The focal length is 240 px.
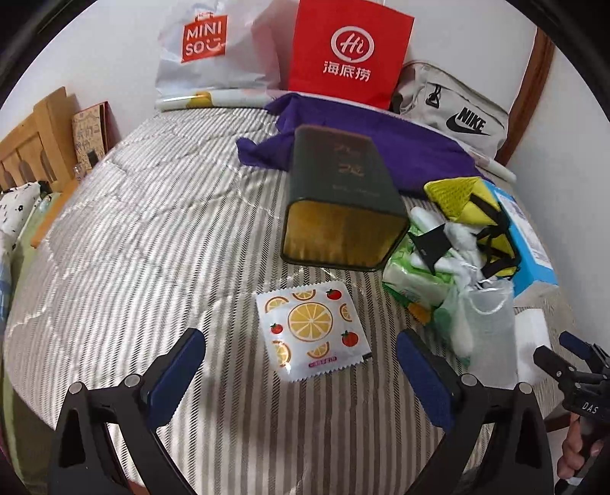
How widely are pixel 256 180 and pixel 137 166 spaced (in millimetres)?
168

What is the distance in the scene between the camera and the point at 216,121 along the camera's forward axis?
0.311m

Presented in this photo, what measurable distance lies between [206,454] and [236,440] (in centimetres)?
2.2

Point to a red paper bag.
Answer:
[351,50]

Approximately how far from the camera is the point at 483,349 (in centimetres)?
12.0

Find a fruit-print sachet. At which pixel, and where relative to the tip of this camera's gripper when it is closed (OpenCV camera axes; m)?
[312,330], offset (0.007, 0.008, 0.016)

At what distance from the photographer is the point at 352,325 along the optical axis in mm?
152

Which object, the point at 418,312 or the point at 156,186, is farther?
the point at 156,186

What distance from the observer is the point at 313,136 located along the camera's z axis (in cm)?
17.7

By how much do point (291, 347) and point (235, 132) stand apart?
300 millimetres

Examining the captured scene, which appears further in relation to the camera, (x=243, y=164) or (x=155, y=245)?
(x=243, y=164)

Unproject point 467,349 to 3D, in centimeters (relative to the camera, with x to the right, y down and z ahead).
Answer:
(11.5, 5.9, 12.4)

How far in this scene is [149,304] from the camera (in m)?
0.139

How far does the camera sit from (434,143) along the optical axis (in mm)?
358

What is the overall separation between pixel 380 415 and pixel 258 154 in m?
0.257

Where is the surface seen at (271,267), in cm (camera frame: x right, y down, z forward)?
(-2.2, 0.2, 17.2)

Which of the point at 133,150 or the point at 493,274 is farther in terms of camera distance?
the point at 133,150

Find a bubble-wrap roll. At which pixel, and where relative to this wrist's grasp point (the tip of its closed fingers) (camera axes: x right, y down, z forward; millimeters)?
[484,324], offset (126, 6, -10)

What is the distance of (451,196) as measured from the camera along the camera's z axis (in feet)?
0.468

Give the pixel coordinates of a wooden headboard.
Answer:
(31, 141)

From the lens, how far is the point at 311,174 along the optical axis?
14.0cm

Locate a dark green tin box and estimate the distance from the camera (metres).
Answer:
(339, 198), 0.130 metres

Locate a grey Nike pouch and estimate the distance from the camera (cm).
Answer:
[454, 103], 34.6 cm
